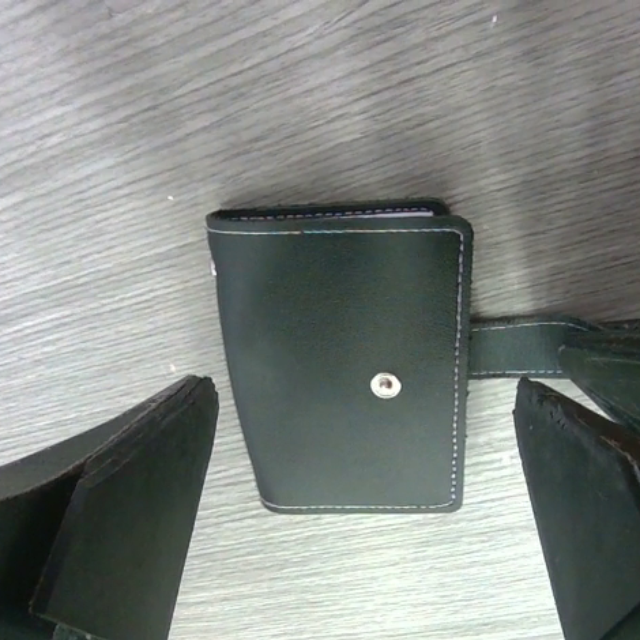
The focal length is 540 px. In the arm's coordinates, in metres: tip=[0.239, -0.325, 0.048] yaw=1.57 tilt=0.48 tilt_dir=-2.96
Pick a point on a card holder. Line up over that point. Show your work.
Card holder: at (342, 300)
Where the gripper would land: (369, 367)
Offset right in the picture ≈ -0.008 m
Offset up in the picture ≈ 0.021 m
Picture right, in the arm's axes = (cos(yaw), sin(yaw)) = (cos(1.57), sin(1.57)) = (0.001, 1.000)
Picture up, in the arm's axes = (-sin(yaw), cos(yaw)) = (-1.000, 0.001)
Move = offset right · picture right + offset up · picture up = -0.008 · (0.001, 1.000) + 0.021 · (-1.000, 0.001) = (-0.021, -0.008) m
Target = tip + move = (0.239, -0.325) + (-0.021, -0.008) = (0.218, -0.333) m
Distance to move = √((-0.021)² + (-0.008)²) = 0.022 m
Lined up before moving (within 0.02 m)? 0.022 ≥ 0.02, so no
